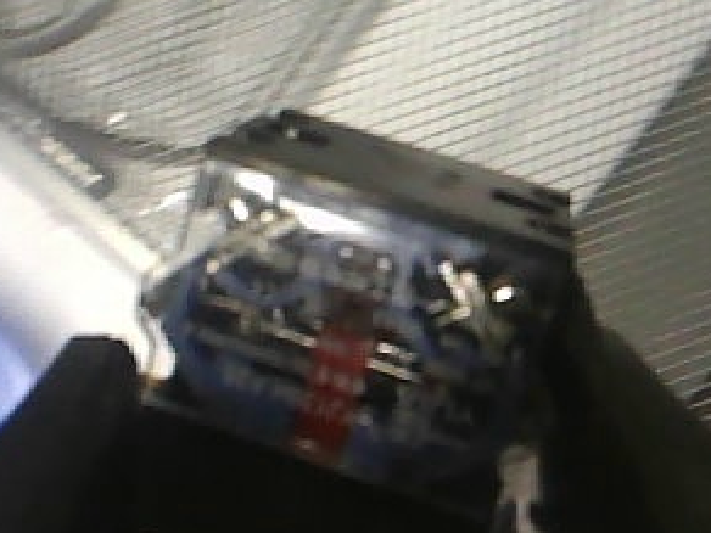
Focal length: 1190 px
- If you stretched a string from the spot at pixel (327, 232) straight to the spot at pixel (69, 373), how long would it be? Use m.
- 0.027 meters
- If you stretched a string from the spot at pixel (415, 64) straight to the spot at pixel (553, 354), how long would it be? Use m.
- 0.260 meters
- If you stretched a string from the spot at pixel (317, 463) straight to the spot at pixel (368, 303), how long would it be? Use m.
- 0.015 meters
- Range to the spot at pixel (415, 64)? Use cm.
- 36.2 centimeters
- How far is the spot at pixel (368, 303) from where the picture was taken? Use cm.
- 10.9 centimeters
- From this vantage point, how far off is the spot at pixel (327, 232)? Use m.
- 0.109 meters
